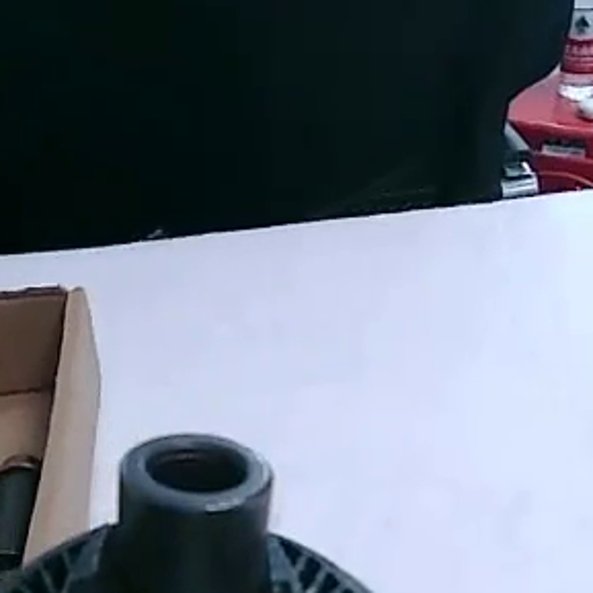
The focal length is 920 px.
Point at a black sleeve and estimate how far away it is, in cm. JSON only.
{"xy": [191, 518], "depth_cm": 11.2}
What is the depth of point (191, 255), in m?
0.42
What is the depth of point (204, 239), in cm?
43.3
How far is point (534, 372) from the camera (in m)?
0.32
